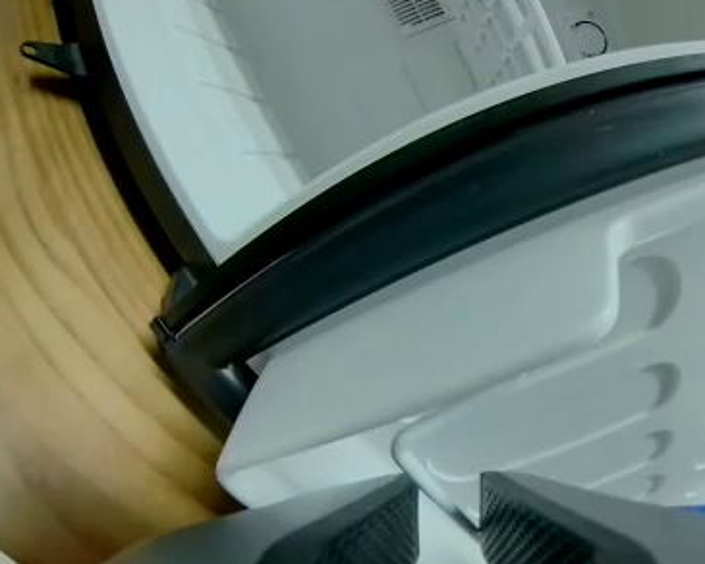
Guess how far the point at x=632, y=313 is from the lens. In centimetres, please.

8.7 cm

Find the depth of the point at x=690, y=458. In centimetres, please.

10.3 cm

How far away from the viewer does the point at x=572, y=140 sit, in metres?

0.069 m

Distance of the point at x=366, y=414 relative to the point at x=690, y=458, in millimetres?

283 mm

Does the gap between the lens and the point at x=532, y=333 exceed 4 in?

no

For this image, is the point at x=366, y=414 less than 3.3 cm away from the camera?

no

